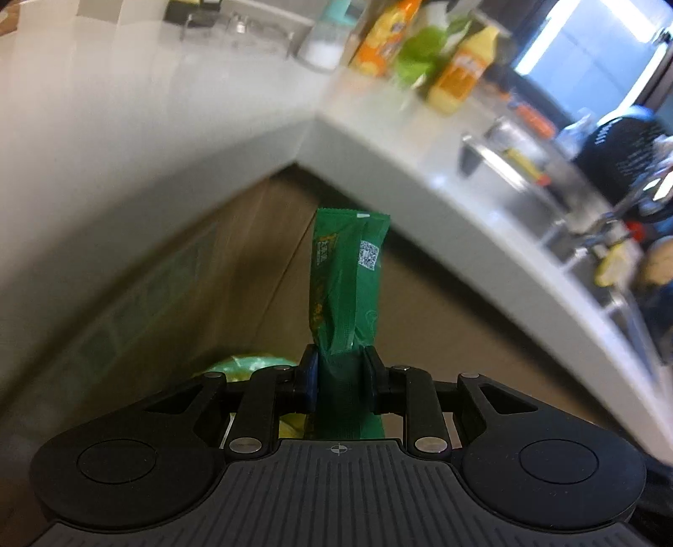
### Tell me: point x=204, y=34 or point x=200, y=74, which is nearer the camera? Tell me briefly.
The closer one is point x=200, y=74.

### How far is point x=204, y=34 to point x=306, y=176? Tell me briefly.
approx 11.5 inches

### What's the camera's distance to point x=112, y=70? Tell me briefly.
I'd say 6.5 inches.

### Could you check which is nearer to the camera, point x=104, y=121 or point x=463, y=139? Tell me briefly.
Closer: point x=104, y=121

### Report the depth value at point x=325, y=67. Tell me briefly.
Looks like 13.9 inches.

